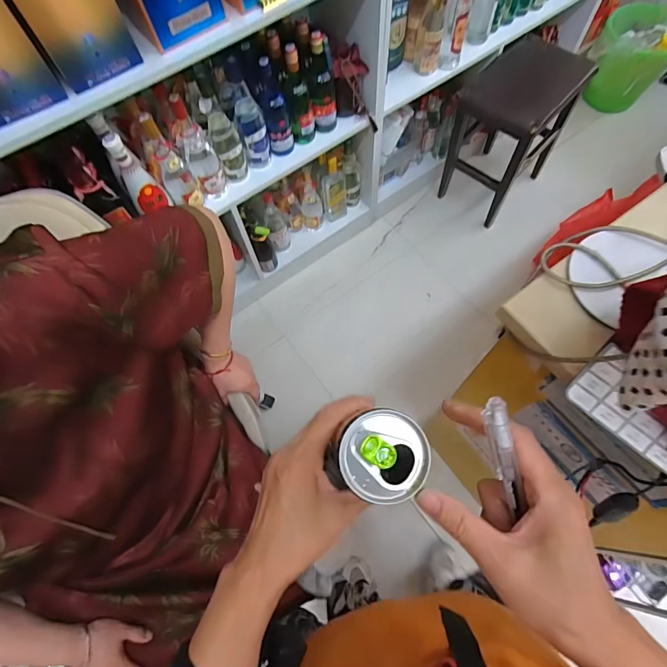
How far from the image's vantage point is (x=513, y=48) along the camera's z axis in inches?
51.57

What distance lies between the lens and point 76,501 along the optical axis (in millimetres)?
492

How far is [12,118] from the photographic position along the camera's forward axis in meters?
0.67

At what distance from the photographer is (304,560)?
0.954ft

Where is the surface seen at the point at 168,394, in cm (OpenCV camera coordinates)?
(-24.3, 8.9, 60.7)

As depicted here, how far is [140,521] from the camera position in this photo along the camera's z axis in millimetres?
581

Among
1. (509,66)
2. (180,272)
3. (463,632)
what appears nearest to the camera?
(463,632)

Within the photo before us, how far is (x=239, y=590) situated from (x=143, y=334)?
321 mm

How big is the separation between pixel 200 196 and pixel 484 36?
991mm

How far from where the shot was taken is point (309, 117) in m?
1.07

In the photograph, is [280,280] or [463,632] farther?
[280,280]

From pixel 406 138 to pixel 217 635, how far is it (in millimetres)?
1497

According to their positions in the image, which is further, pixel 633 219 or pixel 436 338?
pixel 436 338

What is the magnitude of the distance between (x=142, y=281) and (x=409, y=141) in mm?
1253

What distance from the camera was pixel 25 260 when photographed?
38.1cm

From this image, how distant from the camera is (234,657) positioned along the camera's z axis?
264 mm

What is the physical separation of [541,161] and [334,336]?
1039 millimetres

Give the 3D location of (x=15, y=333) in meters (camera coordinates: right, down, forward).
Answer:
(-0.296, 0.000, 0.385)

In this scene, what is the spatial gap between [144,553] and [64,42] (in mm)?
802

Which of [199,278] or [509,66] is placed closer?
[199,278]

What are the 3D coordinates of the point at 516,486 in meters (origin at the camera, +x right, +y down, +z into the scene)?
(0.113, 0.094, 0.255)

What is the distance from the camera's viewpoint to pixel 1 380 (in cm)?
38.9

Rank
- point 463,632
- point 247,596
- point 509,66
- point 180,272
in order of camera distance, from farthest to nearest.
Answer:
1. point 509,66
2. point 180,272
3. point 463,632
4. point 247,596
